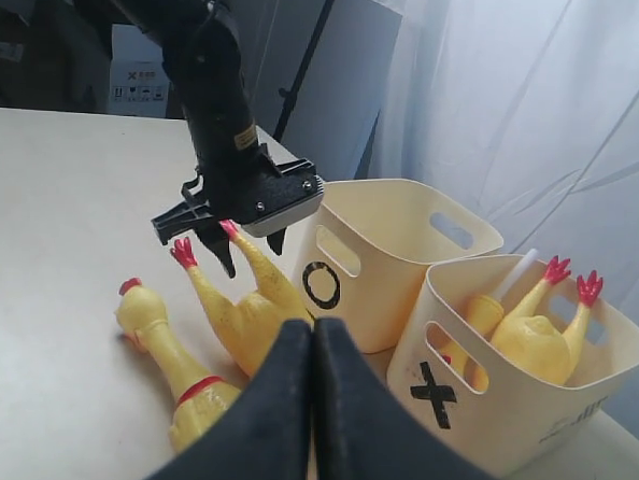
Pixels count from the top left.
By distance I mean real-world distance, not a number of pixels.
The point at (45, 86) and the point at (166, 25) sit about 1877 mm from each other.
The depth of the point at (107, 262) exceeds that of the point at (519, 448) by 116 mm.
The z-distance from the camera to the point at (45, 86) is 1925 mm.
